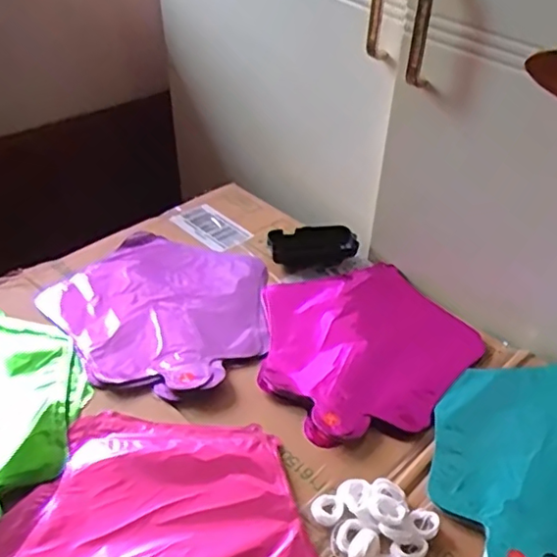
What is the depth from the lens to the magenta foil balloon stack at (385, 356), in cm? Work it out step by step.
Edges: (264, 356), (483, 355)
True size across the line of sight ~ 23.3 cm
Size in the image = sqrt((483 - 264)**2 + (356 - 355)**2) = 219 px
Focal length ~ 600 px
Depth = focal length * true size / size in the image = 600 * 23.3 / 219 = 63.8 cm
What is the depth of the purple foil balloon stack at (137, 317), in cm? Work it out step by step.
Edges: (35, 305), (263, 305)
True size across the line of sight ~ 24.7 cm
Size in the image = 263 - 35 = 228 px
Depth = focal length * true size / size in the image = 600 * 24.7 / 228 = 65.0 cm
